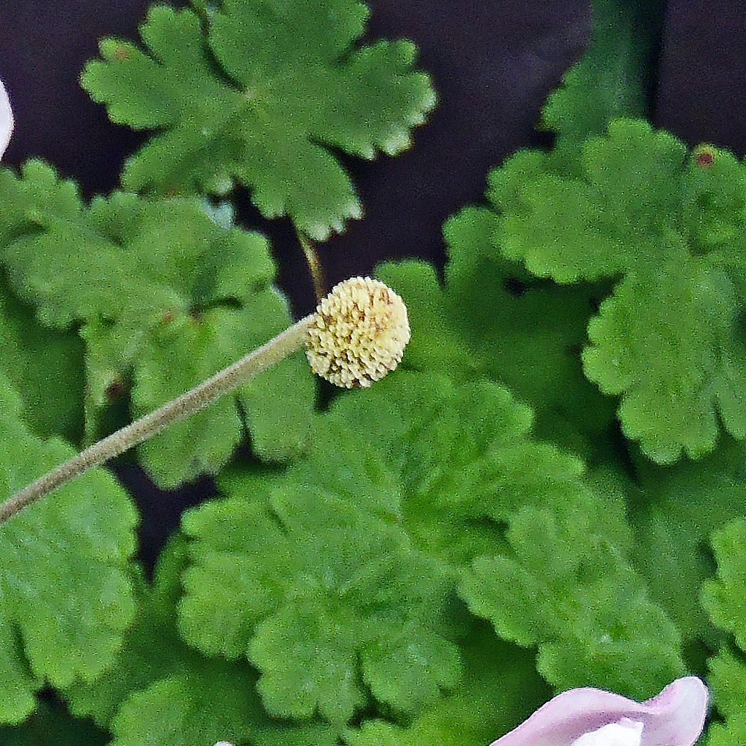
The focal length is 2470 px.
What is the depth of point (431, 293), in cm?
44.5
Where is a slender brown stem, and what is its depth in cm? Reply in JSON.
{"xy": [24, 501], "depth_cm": 29.3}
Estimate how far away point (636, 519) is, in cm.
44.0
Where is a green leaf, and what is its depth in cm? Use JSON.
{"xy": [0, 581], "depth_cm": 40.8}
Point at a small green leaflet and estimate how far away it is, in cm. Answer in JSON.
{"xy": [266, 97], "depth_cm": 44.5}
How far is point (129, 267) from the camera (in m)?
0.43
